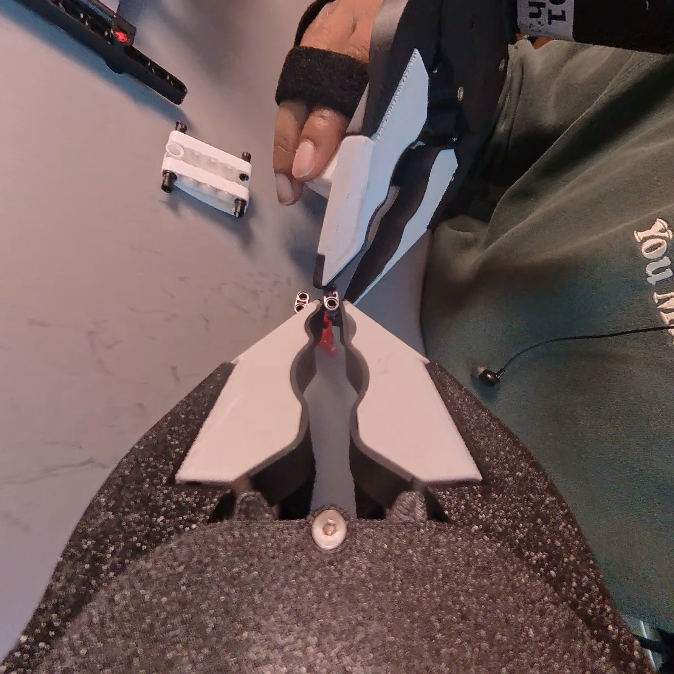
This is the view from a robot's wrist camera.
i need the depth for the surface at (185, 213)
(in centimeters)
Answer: Roughly 14.8 cm.
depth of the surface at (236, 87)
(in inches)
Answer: Roughly 7.6 in.
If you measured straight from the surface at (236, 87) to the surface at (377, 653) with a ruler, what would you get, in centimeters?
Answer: Roughly 25.9 cm.
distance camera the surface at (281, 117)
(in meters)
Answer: Roughly 0.149 m.
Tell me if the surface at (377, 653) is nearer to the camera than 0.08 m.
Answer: Yes.
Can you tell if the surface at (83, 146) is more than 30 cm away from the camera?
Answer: No.
